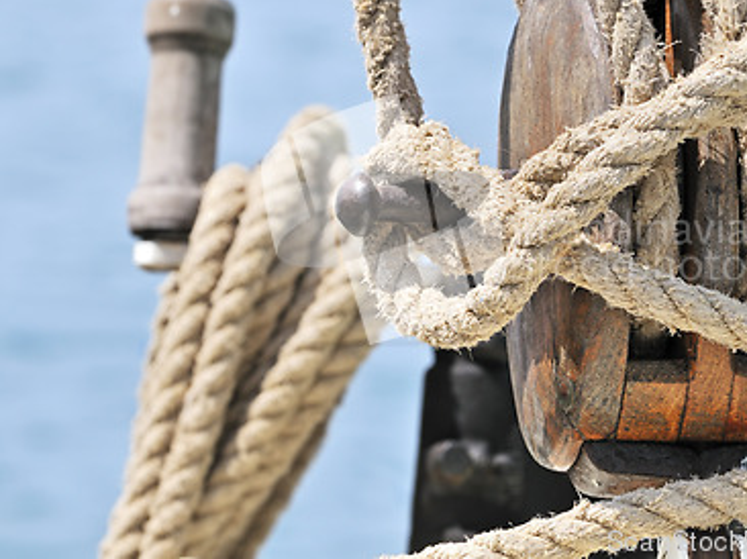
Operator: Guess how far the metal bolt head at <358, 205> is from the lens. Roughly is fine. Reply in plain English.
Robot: The camera is separated from the metal bolt head at <358, 205> by 41 inches.
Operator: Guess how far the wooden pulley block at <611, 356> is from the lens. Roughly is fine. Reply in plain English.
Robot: The camera is separated from the wooden pulley block at <611, 356> by 41 inches.
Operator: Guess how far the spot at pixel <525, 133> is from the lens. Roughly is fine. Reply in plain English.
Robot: The camera is separated from the spot at pixel <525, 133> by 45 inches.
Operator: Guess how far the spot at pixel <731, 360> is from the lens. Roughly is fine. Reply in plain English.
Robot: The camera is separated from the spot at pixel <731, 360> by 42 inches.
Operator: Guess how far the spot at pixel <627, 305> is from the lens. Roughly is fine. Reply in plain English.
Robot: The camera is separated from the spot at pixel <627, 305> by 40 inches.
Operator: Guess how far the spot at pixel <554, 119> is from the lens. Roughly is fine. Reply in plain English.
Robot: The camera is separated from the spot at pixel <554, 119> by 43 inches.
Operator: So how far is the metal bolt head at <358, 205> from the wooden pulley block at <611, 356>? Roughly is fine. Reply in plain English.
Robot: The actual distance between the metal bolt head at <358, 205> and the wooden pulley block at <611, 356> is close to 6 inches.
